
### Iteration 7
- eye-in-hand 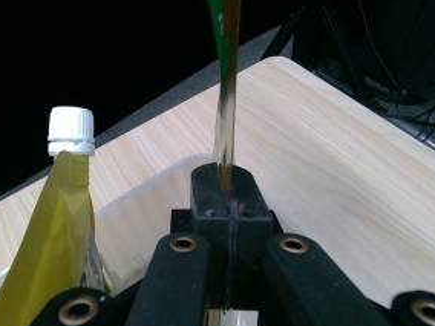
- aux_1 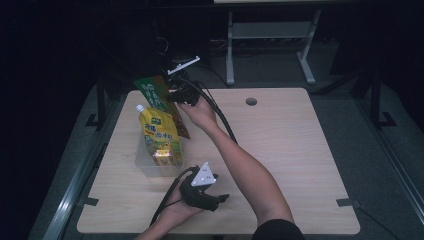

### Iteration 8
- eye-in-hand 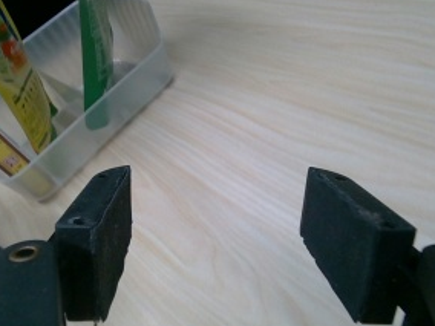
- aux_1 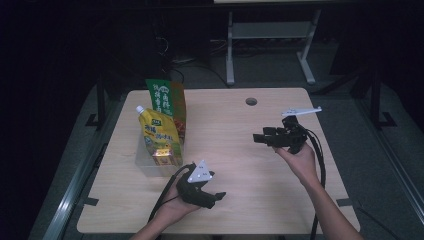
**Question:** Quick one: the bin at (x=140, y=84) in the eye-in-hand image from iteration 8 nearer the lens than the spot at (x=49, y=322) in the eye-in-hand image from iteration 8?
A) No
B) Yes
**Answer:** A) No

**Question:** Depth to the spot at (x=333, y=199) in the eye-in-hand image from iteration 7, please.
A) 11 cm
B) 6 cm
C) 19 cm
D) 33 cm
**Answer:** D) 33 cm

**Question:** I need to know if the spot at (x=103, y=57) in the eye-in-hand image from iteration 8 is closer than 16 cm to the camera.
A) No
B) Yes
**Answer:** A) No

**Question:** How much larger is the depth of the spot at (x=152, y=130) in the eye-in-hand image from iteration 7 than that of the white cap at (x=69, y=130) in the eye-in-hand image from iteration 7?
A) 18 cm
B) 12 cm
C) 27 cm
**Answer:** C) 27 cm

